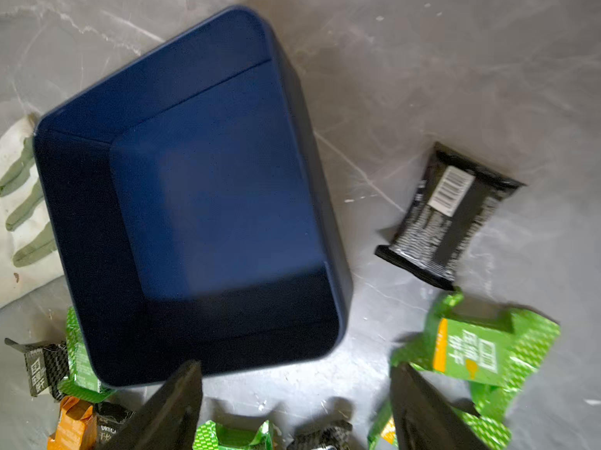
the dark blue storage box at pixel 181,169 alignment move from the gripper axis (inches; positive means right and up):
-3.6, +1.1
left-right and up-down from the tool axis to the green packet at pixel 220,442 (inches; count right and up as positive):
-2.2, -6.1
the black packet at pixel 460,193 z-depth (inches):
6.2
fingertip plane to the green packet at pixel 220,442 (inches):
2.1
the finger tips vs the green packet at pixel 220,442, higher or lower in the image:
higher
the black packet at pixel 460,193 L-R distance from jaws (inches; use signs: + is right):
+4.1
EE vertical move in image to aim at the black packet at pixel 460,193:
up
